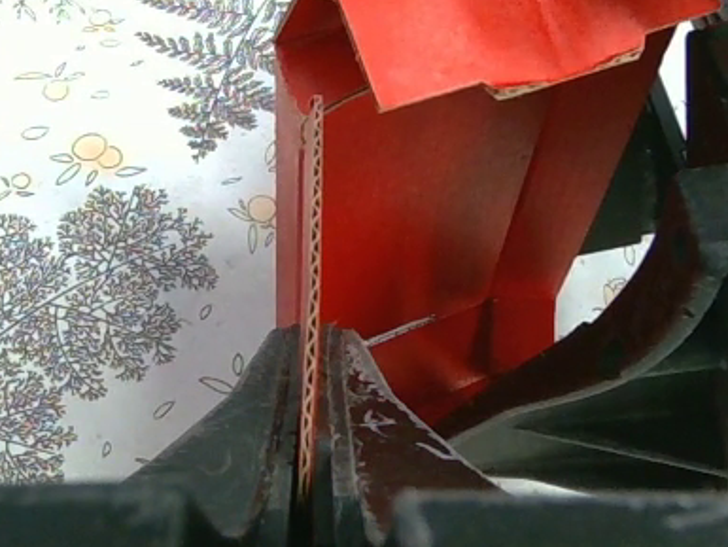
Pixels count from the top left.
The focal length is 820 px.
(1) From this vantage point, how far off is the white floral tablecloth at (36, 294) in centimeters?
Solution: approx. 24.0 cm
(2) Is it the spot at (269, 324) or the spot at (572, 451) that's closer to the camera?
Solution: the spot at (572, 451)
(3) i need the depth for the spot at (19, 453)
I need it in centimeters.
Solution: approx. 22.3 cm
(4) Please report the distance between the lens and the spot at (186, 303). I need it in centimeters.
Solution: approx. 25.2 cm
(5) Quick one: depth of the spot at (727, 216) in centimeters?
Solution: approx. 13.3 cm
